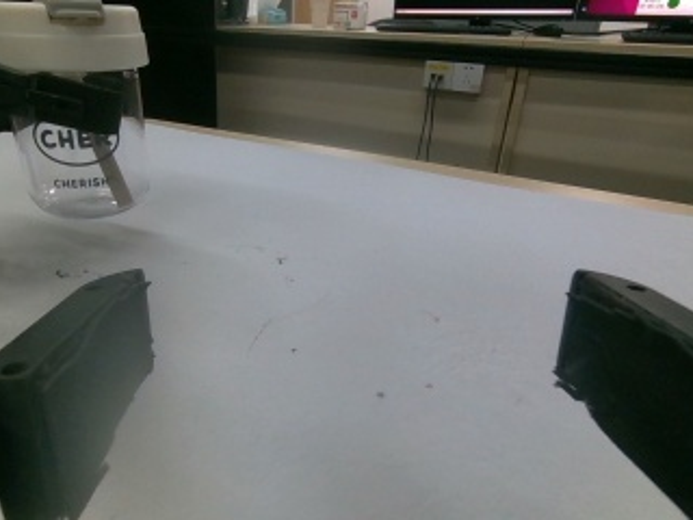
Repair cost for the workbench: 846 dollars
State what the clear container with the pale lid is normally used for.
Holding drinks
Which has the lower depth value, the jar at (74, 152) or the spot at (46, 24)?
the spot at (46, 24)
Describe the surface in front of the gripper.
A white tabletop with small marks
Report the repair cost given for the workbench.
The repair cost for the workbench is 846 dollars.
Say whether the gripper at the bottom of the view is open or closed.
Open
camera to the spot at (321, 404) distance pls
0.192 m
